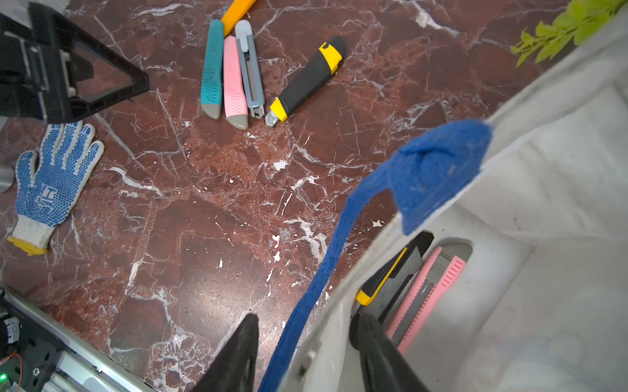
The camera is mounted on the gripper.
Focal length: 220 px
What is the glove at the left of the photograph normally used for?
Protecting the hand during work.

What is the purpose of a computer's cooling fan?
A cooling fan moves air through the computer to remove heat from its components.

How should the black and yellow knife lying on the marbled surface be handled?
Grip the handle and avoid the blade end.

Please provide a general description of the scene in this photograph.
The photograph shows a reddish-brown marbled surface on which several utility knives and a patterned work glove are lying. A white, open container with a blue strap or cord on its rim occupies the right side and holds further knives. Dark gripper parts are visible at the lower edge, and other dark equipment appears on the left.

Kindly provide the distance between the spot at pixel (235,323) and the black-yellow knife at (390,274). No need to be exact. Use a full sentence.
The direct distance between the spot at pixel (235,323) and the black-yellow knife at (390,274) works out to 21 cm.

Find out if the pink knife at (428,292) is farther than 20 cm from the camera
Yes

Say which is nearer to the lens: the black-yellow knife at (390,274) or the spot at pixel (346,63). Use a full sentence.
Between the black-yellow knife at (390,274) and the spot at pixel (346,63), the one that comes first in depth is the black-yellow knife at (390,274).

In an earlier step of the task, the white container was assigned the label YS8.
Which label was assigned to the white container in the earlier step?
The white container was assigned the label YS8.

